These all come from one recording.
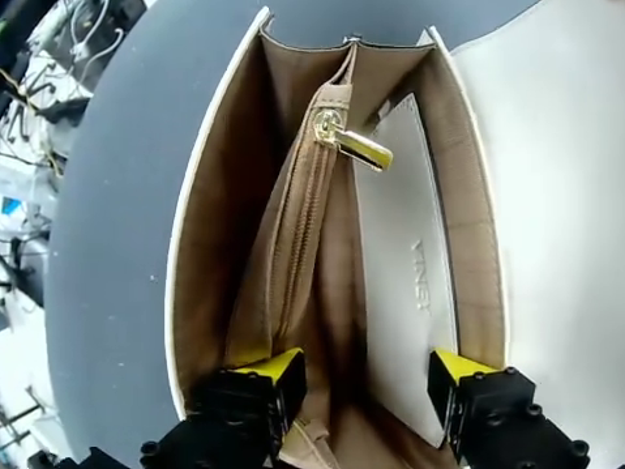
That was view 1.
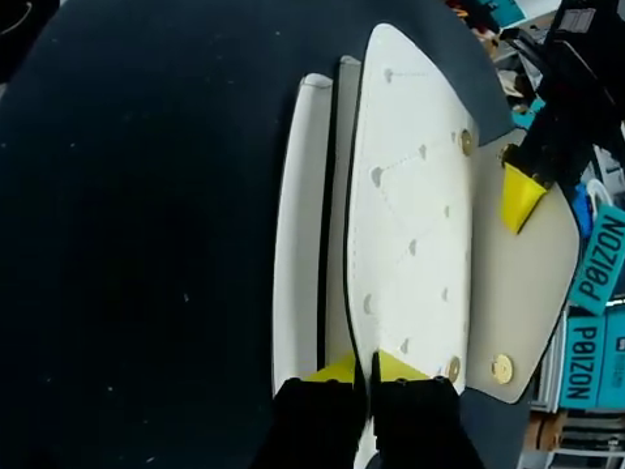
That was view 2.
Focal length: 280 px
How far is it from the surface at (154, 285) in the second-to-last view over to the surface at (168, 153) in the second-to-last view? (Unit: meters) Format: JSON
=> {"answer_m": 0.102}
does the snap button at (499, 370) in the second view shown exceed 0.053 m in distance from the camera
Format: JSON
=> {"answer": true}
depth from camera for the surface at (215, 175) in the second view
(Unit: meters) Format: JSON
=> {"answer_m": 0.135}
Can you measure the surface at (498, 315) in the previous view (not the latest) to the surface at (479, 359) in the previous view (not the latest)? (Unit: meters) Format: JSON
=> {"answer_m": 0.019}
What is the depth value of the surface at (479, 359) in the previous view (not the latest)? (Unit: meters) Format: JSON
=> {"answer_m": 0.080}
